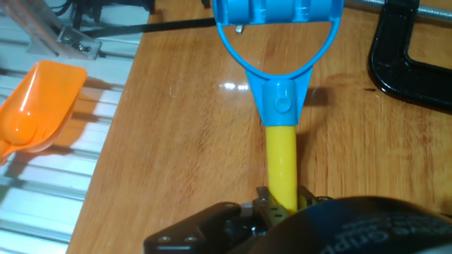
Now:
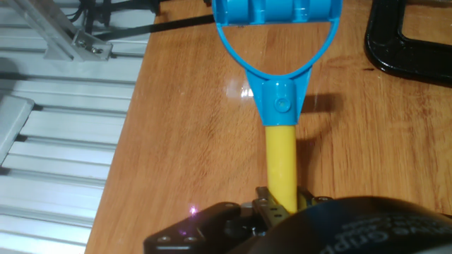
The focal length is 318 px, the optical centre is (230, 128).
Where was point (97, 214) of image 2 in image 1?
[75, 228]
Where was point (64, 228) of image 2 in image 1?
[39, 241]
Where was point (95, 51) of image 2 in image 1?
[83, 48]
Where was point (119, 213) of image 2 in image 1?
[98, 229]
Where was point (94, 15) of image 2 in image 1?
[84, 9]
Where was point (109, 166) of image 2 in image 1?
[90, 176]
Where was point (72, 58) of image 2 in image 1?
[57, 55]
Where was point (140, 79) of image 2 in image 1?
[129, 83]
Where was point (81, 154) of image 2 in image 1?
[61, 161]
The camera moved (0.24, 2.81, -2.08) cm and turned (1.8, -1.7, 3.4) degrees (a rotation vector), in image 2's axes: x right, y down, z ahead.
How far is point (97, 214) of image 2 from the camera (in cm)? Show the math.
Match in image 1: (75, 228)
Lens distortion: small
Corrected for the turn = (75, 228) rotated by (-1.8, 1.7, -3.4) degrees = (91, 246)
Disparity in y = 246 - 214 = 32 px
Pixels from centre = 246 - 128 = 118 px
Depth = (focal length * move down - pixels from centre * move ahead) / disparity = (318 * 2.81 - 118 * (-2.08)) / 32 = (893.58 - (-245.44)) / 32 = 1139.02 / 32 = 35.6 cm
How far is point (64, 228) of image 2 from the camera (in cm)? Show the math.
Match in image 1: (39, 241)
Lens distortion: small
Corrected for the turn = (39, 241) rotated by (-1.8, 1.7, -3.4) degrees = (57, 261)
Disparity in y = 261 - 228 = 33 px
Pixels from centre = 261 - 128 = 133 px
Depth = (focal length * move down - pixels from centre * move ahead) / disparity = (318 * 2.81 - 133 * (-2.08)) / 33 = (893.58 - (-276.64)) / 33 = 1170.22 / 33 = 35.5 cm
